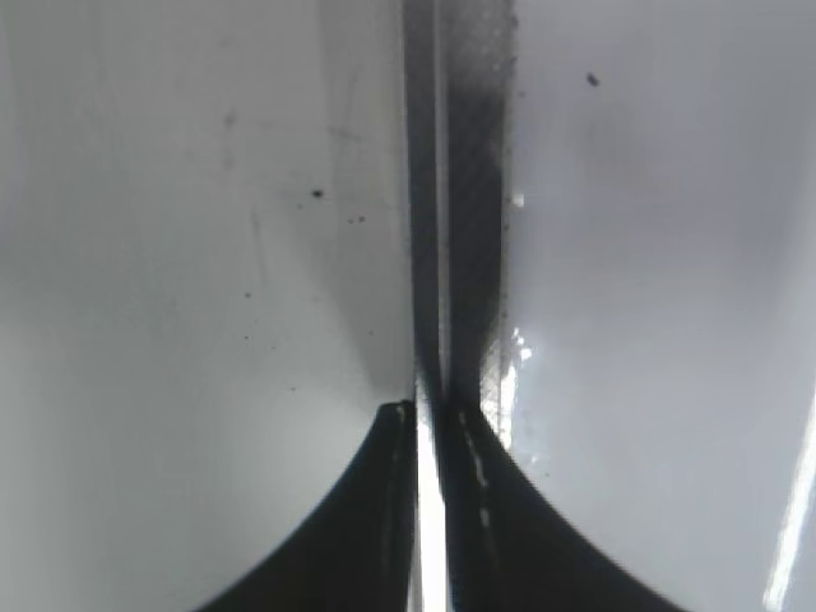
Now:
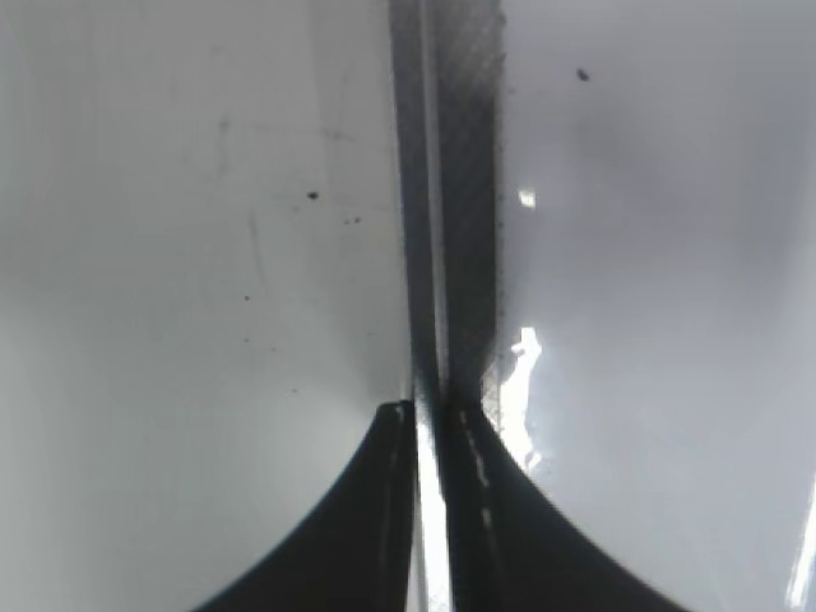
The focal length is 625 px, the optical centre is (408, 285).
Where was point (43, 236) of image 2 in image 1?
[40, 232]
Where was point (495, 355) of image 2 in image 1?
[497, 356]
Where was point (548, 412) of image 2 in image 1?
[545, 413]
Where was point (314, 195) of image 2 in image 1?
[318, 193]
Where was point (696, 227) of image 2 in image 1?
[693, 231]
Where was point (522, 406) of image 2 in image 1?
[521, 407]
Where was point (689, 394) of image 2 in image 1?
[683, 396]
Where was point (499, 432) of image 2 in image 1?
[498, 434]
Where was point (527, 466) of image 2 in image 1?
[525, 467]
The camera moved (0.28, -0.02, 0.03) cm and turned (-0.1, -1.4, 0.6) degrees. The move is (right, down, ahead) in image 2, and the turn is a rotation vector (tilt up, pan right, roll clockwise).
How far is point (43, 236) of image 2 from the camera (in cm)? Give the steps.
Match in image 1: (40, 232)
Lens distortion: small
Corrected for the turn = (40, 232) rotated by (0.1, 1.4, -0.6) degrees = (60, 235)
Shift in x = 60 - 43 = 17 px
Pixels from centre = 60 - 408 = -348 px
Depth = (focal length × move right - pixels from centre × move ahead) / shift = (625 × 0.28 - (-348) × 0.03) / 17 = (175 - (-10.44)) / 17 = 185.44 / 17 = 10.9 cm
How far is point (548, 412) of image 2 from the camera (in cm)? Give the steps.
Match in image 1: (545, 413)
Lens distortion: small
Corrected for the turn = (545, 413) rotated by (0.1, 1.4, -0.6) degrees = (562, 411)
Shift in x = 562 - 548 = 14 px
Pixels from centre = 562 - 408 = 154 px
Depth = (focal length × move right - pixels from centre × move ahead) / shift = (625 × 0.28 - 154 × 0.03) / 14 = (175 - 4.62) / 14 = 170.38 / 14 = 12.2 cm
